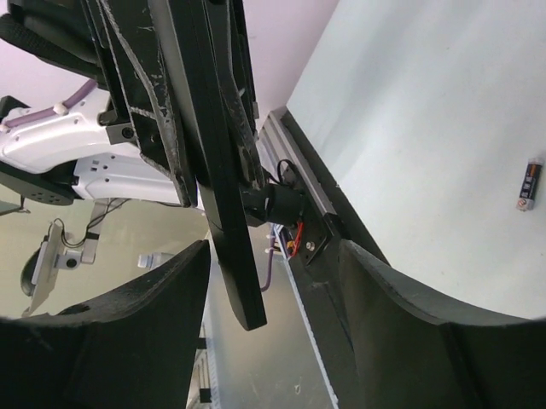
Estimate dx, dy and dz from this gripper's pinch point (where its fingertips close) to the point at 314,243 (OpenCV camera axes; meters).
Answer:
(0.057, 0.038, 0.349)

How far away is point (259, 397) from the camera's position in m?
0.555

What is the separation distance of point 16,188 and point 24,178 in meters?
0.022

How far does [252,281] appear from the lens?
0.130 metres

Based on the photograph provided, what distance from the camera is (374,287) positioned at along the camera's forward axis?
0.091m

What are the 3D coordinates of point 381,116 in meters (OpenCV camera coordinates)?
(0.140, -0.120, 0.442)

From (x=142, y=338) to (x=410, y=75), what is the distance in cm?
43.5

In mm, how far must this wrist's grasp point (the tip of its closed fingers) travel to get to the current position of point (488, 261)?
228

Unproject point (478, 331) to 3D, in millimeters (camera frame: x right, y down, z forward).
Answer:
(27, 17, 44)

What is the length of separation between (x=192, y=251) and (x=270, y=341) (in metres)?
0.489

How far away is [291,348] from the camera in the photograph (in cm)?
50.6

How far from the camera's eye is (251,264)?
126 millimetres

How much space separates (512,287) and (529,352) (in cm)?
27.7

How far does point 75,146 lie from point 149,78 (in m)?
0.285

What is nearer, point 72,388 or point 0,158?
point 72,388

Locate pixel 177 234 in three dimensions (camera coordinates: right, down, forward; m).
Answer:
(-0.302, 0.085, 1.009)

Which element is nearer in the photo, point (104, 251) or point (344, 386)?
point (344, 386)

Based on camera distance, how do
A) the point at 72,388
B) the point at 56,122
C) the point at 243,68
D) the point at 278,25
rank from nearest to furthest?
the point at 72,388 < the point at 243,68 < the point at 56,122 < the point at 278,25

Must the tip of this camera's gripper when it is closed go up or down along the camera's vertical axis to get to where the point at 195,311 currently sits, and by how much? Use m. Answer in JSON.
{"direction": "down", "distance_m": 0.020}

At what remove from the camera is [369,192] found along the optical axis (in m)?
0.432

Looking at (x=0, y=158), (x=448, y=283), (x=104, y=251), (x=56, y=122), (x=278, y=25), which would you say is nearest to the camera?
(x=448, y=283)

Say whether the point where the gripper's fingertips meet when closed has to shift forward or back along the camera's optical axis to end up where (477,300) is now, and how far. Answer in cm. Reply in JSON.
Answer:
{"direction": "forward", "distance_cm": 13.6}

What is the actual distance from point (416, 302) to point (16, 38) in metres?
0.262

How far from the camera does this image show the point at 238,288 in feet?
0.420

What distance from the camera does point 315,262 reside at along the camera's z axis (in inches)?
19.50

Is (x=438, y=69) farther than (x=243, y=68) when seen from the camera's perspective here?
Yes

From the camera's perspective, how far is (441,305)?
0.076 meters
